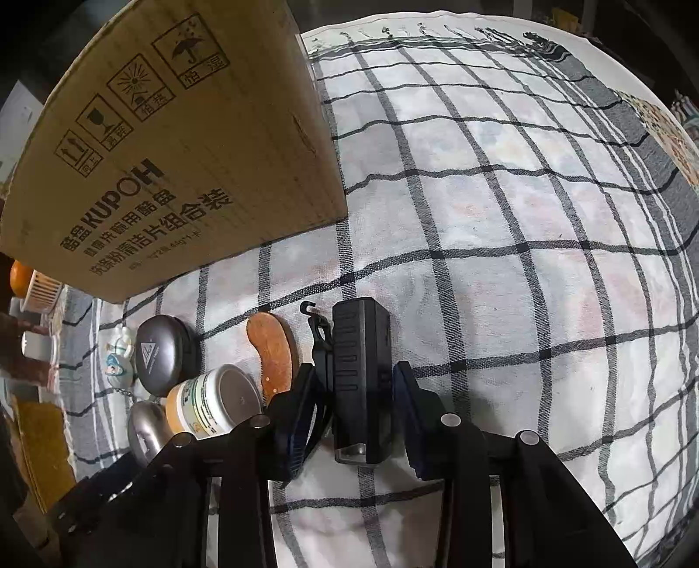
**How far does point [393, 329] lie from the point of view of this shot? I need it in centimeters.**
Looks like 13.0 cm.

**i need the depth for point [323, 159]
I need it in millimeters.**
103 mm or so.

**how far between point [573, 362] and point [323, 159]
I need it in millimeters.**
My estimate is 158 mm.

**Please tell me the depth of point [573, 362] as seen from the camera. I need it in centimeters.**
That's 10.4 cm.

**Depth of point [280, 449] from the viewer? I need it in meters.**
It's 0.070 m away.

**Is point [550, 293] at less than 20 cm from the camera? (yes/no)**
yes

